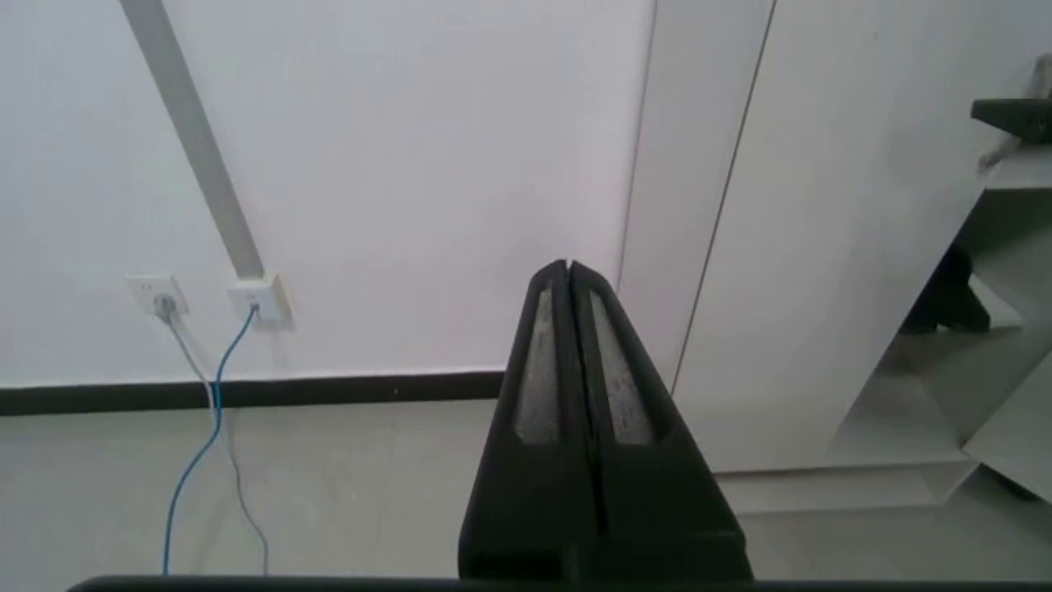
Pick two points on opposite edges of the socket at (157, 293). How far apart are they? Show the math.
Real size: about 6.1 cm
Edge pixels: (132, 293), (181, 293)
Size in the image = 181 - 132 = 49 px
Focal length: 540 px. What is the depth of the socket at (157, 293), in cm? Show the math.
Depth = focal length * real size / size in the image = 540 * 6.1 / 49 = 67.2 cm
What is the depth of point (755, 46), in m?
0.33
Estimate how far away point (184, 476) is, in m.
0.74
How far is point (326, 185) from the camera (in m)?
0.61
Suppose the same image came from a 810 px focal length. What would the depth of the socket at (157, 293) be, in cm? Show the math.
Depth = focal length * real size / size in the image = 810 * 6.1 / 49 = 100.8 cm
